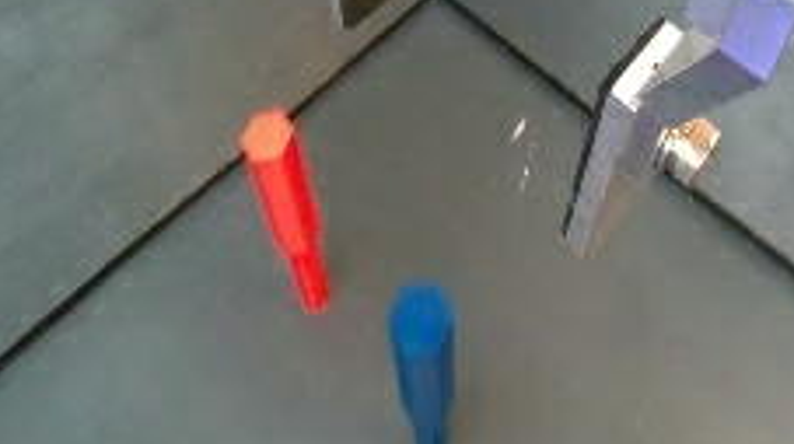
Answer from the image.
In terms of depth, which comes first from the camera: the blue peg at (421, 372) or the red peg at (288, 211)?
The blue peg is closest.
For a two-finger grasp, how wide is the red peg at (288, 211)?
About 0.9 inches across.
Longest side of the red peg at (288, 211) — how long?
It's 4.0 inches long.
